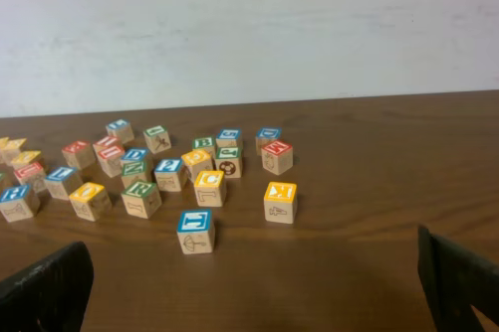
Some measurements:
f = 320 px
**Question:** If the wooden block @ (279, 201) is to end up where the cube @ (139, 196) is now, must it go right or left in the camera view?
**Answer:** Left

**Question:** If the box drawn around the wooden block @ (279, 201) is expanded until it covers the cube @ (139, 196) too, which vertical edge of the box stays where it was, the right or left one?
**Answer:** Right

